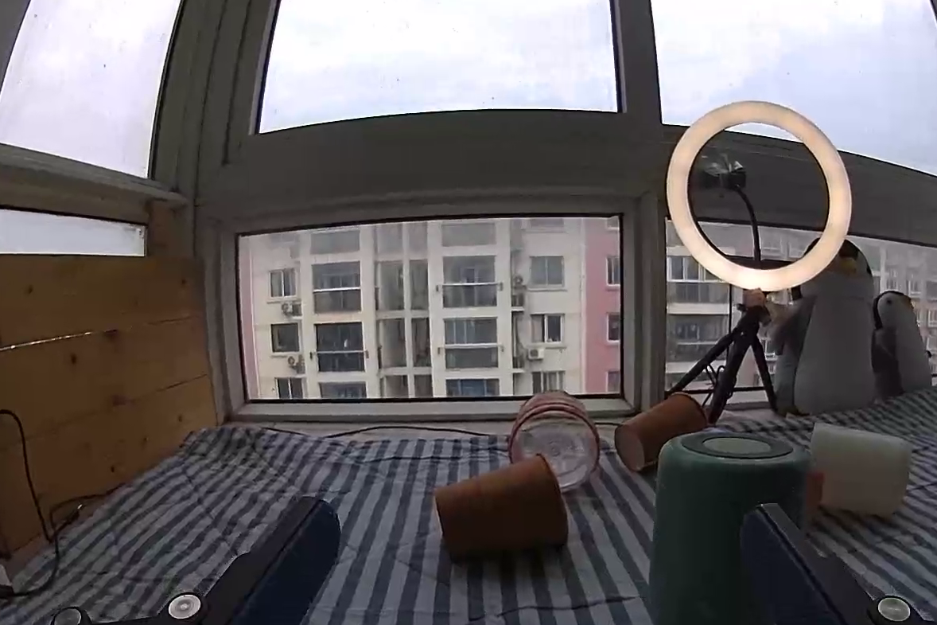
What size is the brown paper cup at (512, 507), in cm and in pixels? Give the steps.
Real size ~ 8.5 cm
Opposite edges: (440, 522), (561, 498)
Size in pixels = sqrt((561 - 440)**2 + (522 - 498)**2) = 123 px
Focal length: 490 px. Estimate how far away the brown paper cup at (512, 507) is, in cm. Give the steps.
Distance from the camera = focal length * real size / size in pixels = 490 * 8.5 / 123 = 33.9 cm
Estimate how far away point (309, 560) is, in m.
0.088
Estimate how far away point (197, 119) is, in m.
0.588
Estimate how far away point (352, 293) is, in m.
0.736
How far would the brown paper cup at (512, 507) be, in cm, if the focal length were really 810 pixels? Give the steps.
Distance from the camera = focal length * real size / size in pixels = 810 * 8.5 / 123 = 56.0 cm
